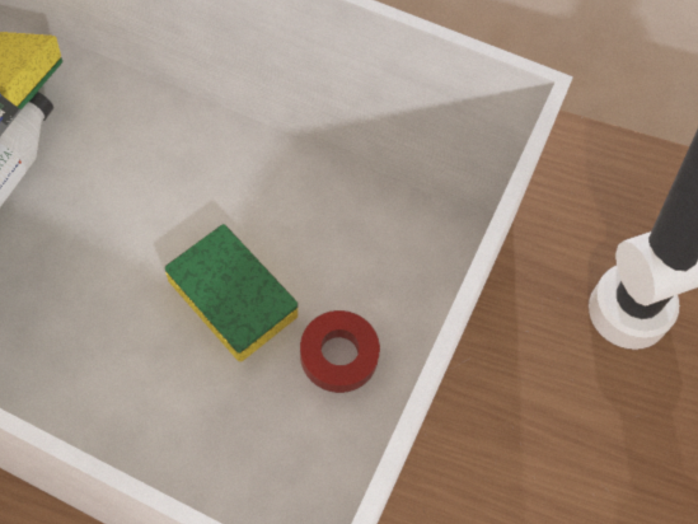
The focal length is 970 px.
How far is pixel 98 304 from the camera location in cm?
84.6

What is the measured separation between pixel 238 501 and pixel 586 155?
1.510 ft

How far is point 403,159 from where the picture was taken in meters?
0.882

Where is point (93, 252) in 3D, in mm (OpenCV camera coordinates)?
(-230, -8, 868)

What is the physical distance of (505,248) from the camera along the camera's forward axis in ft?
2.932

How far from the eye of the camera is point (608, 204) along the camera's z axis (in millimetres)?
919

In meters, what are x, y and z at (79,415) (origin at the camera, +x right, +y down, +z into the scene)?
(-0.223, 0.127, 0.803)

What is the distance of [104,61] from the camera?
0.960 m

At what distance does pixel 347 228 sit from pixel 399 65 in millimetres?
180

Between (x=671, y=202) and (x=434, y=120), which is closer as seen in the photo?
(x=671, y=202)

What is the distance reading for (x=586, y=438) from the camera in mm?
820

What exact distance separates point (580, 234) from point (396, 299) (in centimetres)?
18.5

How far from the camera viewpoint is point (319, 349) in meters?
0.819

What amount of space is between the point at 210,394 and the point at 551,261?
32.8cm

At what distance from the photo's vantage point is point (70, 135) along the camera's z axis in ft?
3.020
